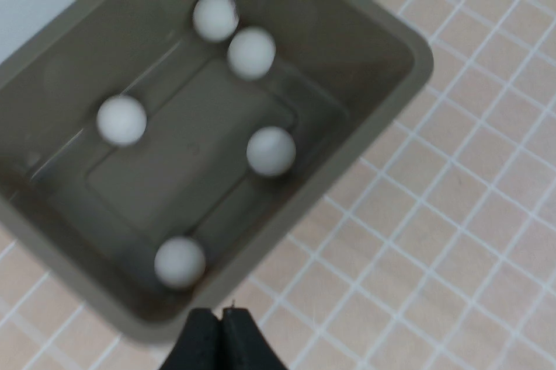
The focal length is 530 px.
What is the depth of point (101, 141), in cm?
45.5
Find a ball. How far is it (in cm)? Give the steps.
Position in the image: (120, 117)
Edges: (121, 95), (121, 146)
Apparent size = 146 − 95 = 51 px
Actual size ≈ 4.1 cm
Depth = focal length × actual size / apparent size = 530 × 4.1 / 51 = 42.6 cm
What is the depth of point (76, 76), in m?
0.411
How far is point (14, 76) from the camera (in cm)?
36.2
